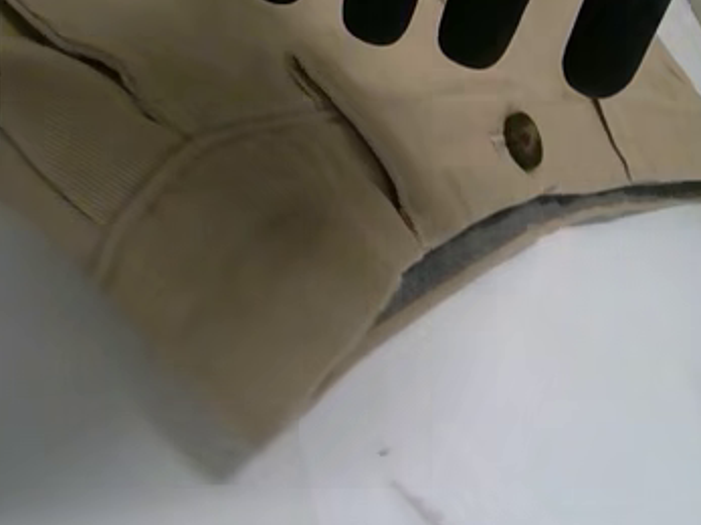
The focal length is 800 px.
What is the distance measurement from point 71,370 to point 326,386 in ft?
0.183

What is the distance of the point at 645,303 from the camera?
0.983 ft

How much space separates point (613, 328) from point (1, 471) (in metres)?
0.209

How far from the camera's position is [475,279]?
228mm

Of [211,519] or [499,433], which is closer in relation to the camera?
[211,519]

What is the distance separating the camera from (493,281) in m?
0.235

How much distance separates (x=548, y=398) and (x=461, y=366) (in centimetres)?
3.5

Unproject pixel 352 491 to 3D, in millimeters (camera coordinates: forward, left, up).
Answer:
(162, 0, -45)

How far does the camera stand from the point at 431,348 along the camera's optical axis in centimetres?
20.0

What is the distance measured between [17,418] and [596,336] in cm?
19.2

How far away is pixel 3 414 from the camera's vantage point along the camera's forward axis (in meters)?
0.121

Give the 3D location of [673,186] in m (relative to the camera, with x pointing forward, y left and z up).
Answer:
(0.370, -0.146, 0.035)

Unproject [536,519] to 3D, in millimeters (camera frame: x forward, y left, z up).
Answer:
(197, -44, -61)

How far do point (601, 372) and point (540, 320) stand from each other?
2.8 centimetres

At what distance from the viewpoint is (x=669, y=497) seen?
246mm

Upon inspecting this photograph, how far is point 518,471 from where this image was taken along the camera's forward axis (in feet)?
0.660

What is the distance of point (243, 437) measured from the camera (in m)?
0.146

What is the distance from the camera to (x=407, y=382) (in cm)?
18.8

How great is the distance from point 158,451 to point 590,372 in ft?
0.505
